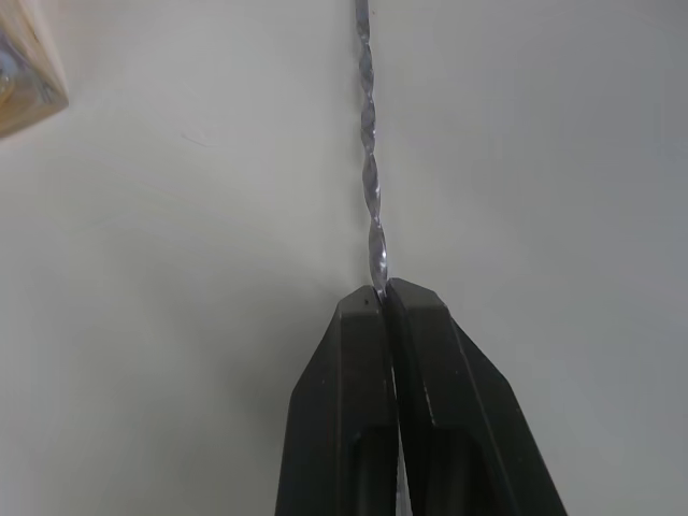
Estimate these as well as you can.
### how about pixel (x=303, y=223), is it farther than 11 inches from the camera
No.

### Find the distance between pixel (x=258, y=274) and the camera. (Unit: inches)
Approximately 4.6 inches.

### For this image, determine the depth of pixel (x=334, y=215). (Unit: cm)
Approximately 12.0 centimeters.

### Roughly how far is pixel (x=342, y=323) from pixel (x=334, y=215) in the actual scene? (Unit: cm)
Approximately 5.2 centimeters.

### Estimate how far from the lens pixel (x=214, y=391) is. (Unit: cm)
Approximately 10.2 centimeters.

